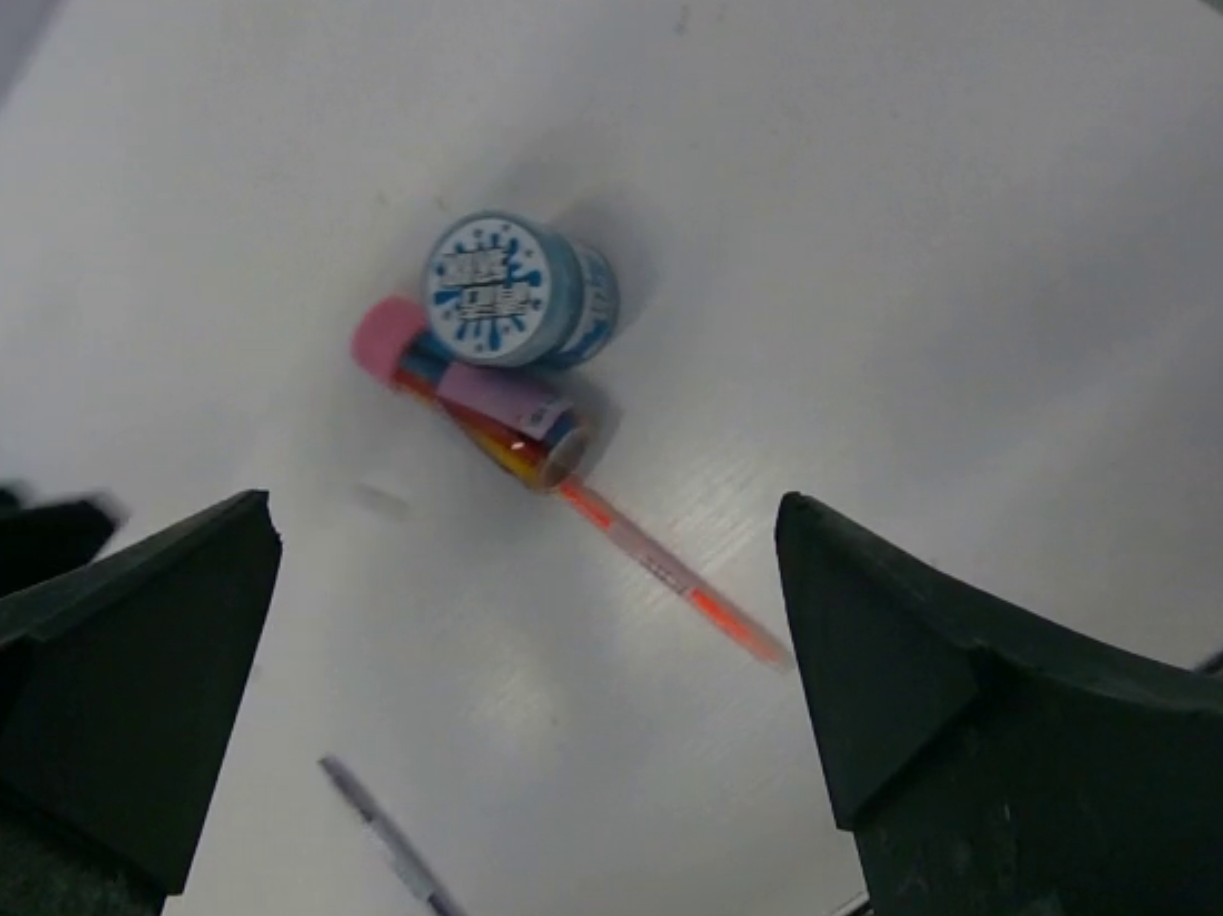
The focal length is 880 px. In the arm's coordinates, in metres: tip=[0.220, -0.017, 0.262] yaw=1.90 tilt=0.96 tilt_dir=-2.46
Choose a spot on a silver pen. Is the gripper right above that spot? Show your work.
Silver pen: pixel (412, 868)
Going straight down, the gripper lands at: (806, 452)
Error right in the picture ≈ -0.201 m
Error up in the picture ≈ -0.226 m
Picture right, in the arm's axes = (cos(yaw), sin(yaw)) = (cos(1.90), sin(1.90)) = (-0.323, 0.946)
Picture up, in the arm's axes = (-sin(yaw), cos(yaw)) = (-0.946, -0.323)
Move = error right × picture right + error up × picture up = -0.201 × (-0.323, 0.946) + (-0.226) × (-0.946, -0.323) = (0.279, -0.117) m
Goal = tip + move = (0.220, -0.017) + (0.279, -0.117) = (0.499, -0.134) m
Length of the move = √(0.279² + (-0.117)²) = 0.303 m
Lined up (within 0.02 m)? 0.303 ≥ 0.02, so no
